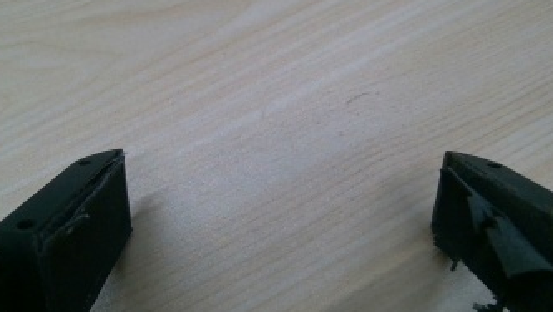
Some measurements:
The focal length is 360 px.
What's the distance to pixel (411, 85) from the camera position? Roughly is fine.
Answer: 12 cm
What's farther from the viewpoint: the tabletop at pixel (254, 77) or pixel (457, 253)?
Answer: the tabletop at pixel (254, 77)
What distance is there between pixel (256, 218) and the tabletop at pixel (254, 77)? Roughly is fine.
Answer: 5 cm
Pixel (256, 218) is how far from the camera? Roughly is fine.
Answer: 10 cm
Camera distance of pixel (283, 306)? Roughly is fine.
Answer: 9 cm
